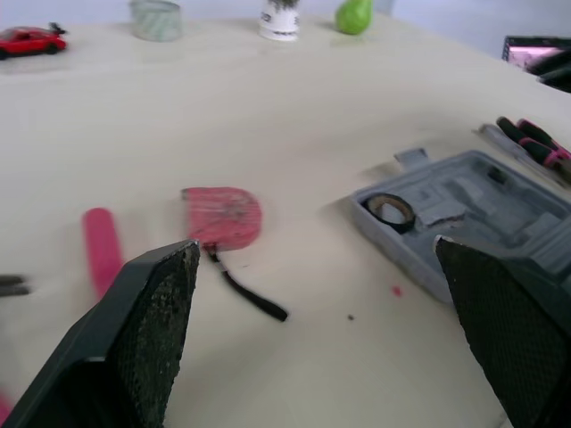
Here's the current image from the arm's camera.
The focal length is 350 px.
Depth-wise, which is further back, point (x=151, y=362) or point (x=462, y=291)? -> point (x=462, y=291)
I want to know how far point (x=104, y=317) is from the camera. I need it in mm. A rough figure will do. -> roughly 61 millimetres
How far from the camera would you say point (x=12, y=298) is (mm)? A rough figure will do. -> roughly 197 millimetres
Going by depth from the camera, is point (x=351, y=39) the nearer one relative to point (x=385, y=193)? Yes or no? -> no
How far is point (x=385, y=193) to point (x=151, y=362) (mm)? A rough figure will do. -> roughly 272 millimetres
